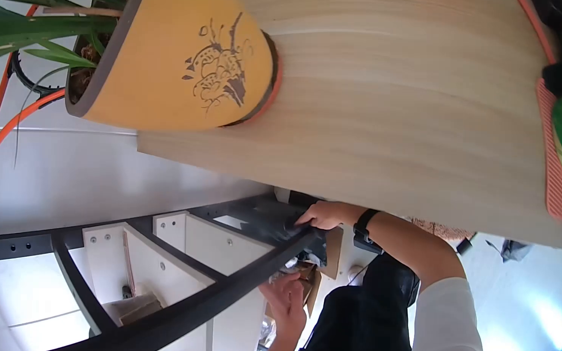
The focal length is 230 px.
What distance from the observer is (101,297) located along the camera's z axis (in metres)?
0.306

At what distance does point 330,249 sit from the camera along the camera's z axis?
74.0 centimetres

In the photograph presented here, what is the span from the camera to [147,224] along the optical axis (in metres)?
0.437

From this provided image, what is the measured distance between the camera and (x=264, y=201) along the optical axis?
89.3 cm

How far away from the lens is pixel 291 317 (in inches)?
13.67

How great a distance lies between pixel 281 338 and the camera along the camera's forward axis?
33.5 cm

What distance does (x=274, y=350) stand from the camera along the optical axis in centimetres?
32.8

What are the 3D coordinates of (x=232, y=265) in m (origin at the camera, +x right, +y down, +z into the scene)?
(-0.097, 0.185, 0.444)

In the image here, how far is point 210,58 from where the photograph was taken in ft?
0.439

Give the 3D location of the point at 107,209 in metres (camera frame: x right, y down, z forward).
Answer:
(-0.322, 0.066, 0.344)

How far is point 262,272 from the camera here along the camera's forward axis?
36.5 cm
